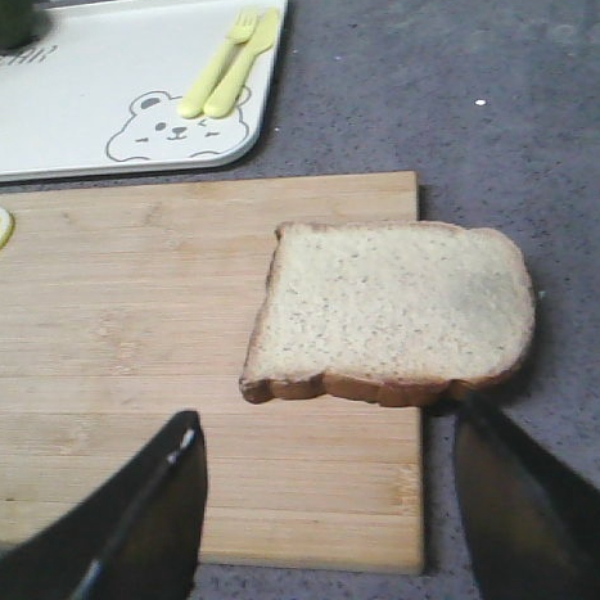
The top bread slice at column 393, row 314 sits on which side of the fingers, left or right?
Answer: right
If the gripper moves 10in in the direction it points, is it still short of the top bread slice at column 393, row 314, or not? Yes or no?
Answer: no
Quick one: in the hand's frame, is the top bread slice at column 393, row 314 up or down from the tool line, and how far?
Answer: down by 2.3in
